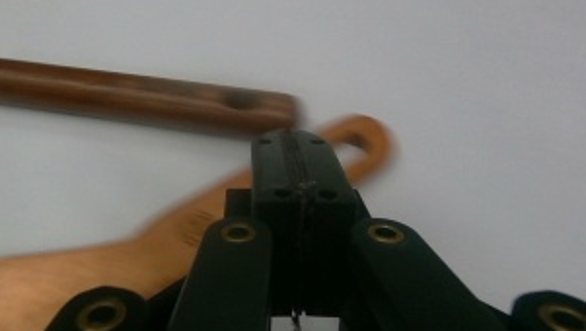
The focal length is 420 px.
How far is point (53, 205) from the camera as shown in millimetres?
138

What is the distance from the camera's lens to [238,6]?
0.197 metres

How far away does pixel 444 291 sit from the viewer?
6.3 cm

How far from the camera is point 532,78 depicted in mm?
192

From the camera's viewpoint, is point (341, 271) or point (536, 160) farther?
point (536, 160)

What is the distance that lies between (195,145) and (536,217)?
0.123 metres

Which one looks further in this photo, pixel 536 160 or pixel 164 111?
pixel 536 160

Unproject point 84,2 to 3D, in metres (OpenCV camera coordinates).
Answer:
(-0.099, -0.077, 0.188)

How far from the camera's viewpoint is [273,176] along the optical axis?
0.279ft

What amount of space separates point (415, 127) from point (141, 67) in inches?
4.53

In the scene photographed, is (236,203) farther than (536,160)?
No

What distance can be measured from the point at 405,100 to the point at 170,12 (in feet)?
0.370

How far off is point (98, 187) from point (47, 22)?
0.304 feet

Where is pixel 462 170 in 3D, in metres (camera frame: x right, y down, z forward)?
(0.062, 0.002, 0.164)

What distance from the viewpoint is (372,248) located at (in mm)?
71

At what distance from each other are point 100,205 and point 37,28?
0.320ft

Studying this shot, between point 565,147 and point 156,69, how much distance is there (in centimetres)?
16.5

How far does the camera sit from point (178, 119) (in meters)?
0.149

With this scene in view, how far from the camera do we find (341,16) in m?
0.200

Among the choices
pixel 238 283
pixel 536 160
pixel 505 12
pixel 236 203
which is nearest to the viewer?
pixel 238 283

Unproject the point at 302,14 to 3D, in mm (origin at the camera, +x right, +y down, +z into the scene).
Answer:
(4, -71, 198)

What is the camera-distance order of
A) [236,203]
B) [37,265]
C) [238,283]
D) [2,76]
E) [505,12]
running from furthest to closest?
1. [505,12]
2. [2,76]
3. [37,265]
4. [236,203]
5. [238,283]

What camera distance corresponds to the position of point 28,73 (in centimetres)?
14.6
